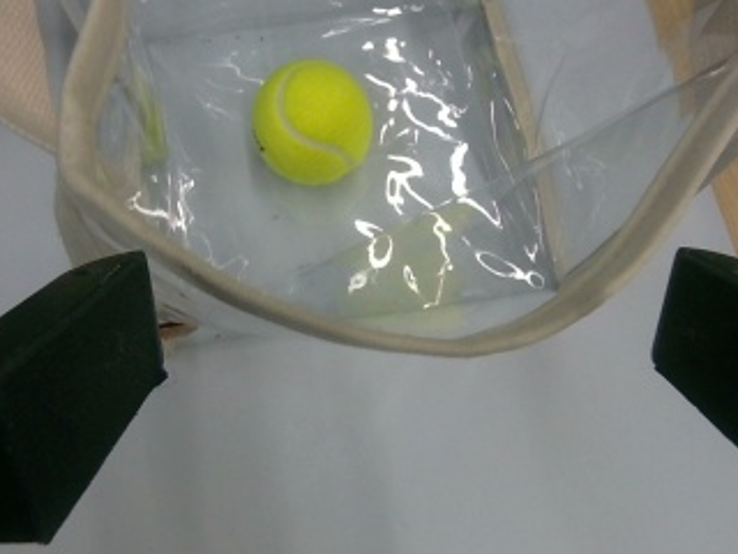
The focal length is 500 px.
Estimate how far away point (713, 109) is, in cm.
11.8
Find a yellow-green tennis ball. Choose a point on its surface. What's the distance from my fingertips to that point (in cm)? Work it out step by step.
Where the fingertips would meet: at (410, 305), depth ≈ 11.2 cm
Yellow-green tennis ball: at (312, 109), depth ≈ 25.5 cm
Forward = object depth − fingertip depth = 25.5 − 11.2 = 14.3 cm
Right of the fingertips ≈ -3.8 cm
Down from the fingertips ≈ -9.1 cm
Total distance = √(forward² + right² + down²) = √(14.3² + (-3.8)² + (-9.1)²) = 17.4 cm
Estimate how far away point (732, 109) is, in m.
0.116
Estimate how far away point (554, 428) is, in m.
0.295
